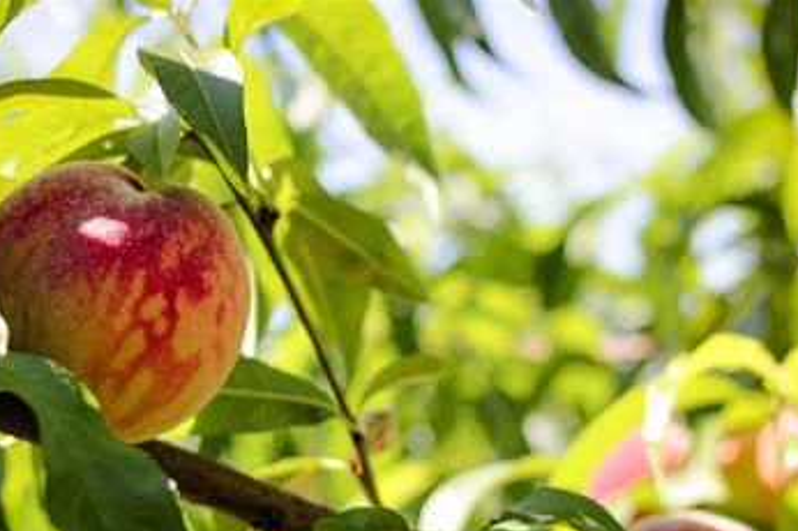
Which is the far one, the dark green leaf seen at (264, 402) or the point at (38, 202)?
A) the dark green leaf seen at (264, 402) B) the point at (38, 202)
A) the dark green leaf seen at (264, 402)

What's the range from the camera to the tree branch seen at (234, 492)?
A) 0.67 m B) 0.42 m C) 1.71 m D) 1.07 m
A) 0.67 m

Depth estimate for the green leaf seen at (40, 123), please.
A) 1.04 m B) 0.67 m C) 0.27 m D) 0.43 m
B) 0.67 m

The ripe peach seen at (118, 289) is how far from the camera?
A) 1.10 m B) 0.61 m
B) 0.61 m

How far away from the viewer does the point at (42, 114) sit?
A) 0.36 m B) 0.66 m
B) 0.66 m

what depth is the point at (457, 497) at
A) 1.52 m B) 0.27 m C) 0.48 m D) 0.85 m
D) 0.85 m

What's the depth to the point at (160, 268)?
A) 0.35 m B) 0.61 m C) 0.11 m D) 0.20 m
B) 0.61 m

